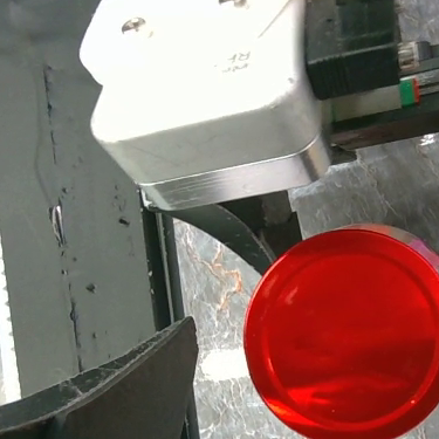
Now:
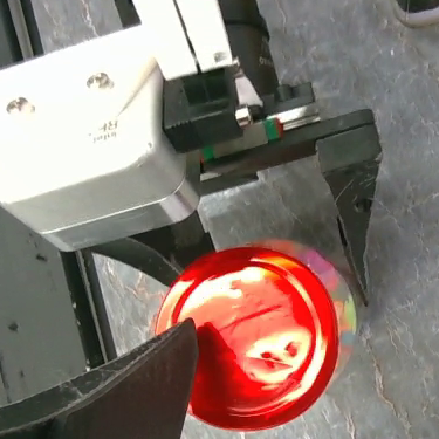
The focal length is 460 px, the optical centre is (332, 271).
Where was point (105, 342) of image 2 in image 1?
[176, 315]
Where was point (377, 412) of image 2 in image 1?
out of view
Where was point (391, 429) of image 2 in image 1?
out of view
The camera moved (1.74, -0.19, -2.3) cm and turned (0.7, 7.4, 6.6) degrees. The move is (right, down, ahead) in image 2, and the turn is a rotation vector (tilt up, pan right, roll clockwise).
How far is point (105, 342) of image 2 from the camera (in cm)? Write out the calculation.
Same point in image 1: (176, 315)
Lens distortion: small
With the camera's turn undone = (176, 315) rotated by (-0.7, -7.4, -6.6) degrees = (113, 345)
Disparity in x = 113 - 105 = 8 px, too small to triangulate
Depth ~ 30.6 cm
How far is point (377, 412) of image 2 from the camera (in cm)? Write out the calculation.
Same point in image 1: out of view, so can't triangulate
Depth ~ 28.8 cm
